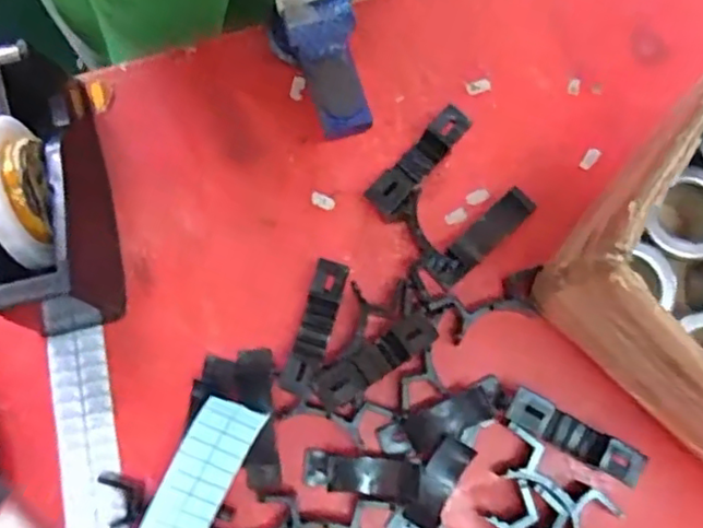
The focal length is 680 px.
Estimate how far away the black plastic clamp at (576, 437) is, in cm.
50.3
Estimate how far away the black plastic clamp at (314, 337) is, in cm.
52.0
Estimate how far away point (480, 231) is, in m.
0.528
